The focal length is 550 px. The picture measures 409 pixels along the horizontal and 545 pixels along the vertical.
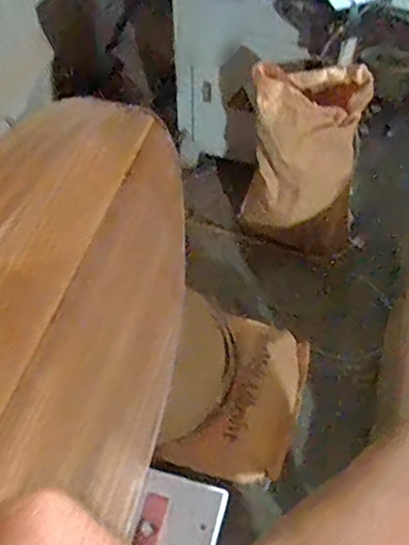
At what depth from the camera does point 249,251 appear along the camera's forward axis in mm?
2030

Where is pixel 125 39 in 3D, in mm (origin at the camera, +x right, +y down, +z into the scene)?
(-308, -905, 2160)

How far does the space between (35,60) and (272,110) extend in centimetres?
76.0

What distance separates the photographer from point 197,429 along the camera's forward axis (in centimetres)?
136.8

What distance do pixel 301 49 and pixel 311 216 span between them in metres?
0.519

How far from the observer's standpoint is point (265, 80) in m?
1.483

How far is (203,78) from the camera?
1.847 m

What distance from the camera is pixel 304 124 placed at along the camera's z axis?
1.500 metres

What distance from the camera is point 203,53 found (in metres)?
1.761

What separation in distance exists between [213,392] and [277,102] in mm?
786

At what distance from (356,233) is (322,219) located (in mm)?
194

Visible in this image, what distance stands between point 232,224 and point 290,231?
422 millimetres

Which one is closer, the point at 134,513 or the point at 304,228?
the point at 134,513

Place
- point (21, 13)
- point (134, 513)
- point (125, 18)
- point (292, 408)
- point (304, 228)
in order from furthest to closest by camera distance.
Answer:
point (125, 18) > point (304, 228) > point (21, 13) > point (292, 408) > point (134, 513)

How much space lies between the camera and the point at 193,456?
1.384 meters

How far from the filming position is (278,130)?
5.071 feet

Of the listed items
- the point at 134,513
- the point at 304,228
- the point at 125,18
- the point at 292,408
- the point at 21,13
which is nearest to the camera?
the point at 134,513

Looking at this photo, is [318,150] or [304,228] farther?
[304,228]

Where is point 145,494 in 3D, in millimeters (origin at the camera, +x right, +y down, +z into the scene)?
(-74, 281, 688)

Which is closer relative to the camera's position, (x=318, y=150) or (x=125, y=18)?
(x=318, y=150)

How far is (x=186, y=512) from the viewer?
681 mm

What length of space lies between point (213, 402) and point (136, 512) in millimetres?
683

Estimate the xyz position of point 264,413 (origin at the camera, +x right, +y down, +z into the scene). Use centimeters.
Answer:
(15.6, 36.6, 140.9)
